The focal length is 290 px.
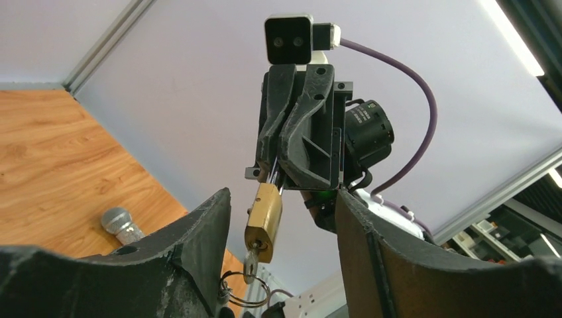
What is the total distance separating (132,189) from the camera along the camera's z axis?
68.9cm

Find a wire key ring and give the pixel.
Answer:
[247, 291]

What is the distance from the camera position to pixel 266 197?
13.3 centimetres

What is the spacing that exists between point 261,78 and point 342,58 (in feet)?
0.713

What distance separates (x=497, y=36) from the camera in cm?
70.5

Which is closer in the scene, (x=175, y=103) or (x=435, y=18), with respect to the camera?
(x=435, y=18)

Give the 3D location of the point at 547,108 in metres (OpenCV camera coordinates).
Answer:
(0.685, -0.140, 0.744)

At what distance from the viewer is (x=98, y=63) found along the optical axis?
773mm

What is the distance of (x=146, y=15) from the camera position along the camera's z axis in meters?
0.741

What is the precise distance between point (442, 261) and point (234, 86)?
0.770 metres

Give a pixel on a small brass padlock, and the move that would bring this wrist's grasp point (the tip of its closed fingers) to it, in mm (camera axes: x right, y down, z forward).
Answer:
(264, 222), offset (-8, 9, -26)

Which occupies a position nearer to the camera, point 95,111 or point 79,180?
point 79,180

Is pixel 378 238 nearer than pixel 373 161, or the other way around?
pixel 378 238

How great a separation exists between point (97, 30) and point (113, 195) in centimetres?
41.9

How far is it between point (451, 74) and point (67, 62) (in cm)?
98.0

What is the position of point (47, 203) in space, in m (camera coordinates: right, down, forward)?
(-0.419, 0.074, 0.497)

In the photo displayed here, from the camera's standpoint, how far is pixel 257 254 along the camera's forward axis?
13.1 centimetres

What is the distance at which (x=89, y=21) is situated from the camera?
658 millimetres

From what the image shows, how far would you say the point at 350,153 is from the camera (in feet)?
1.026
